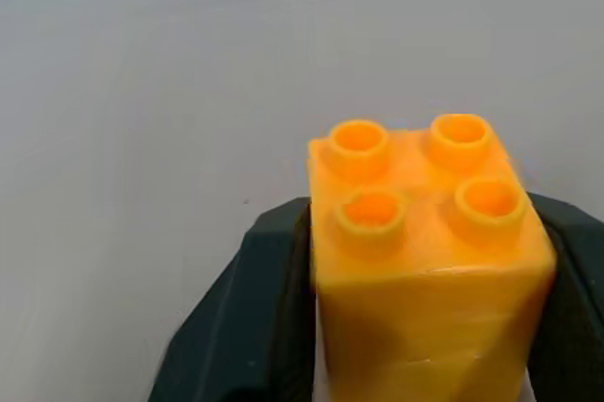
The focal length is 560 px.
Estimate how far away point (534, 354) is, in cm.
8.0
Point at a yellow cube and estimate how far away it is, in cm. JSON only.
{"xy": [436, 257], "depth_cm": 7.2}
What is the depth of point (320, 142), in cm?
9.2
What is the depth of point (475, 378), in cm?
8.5
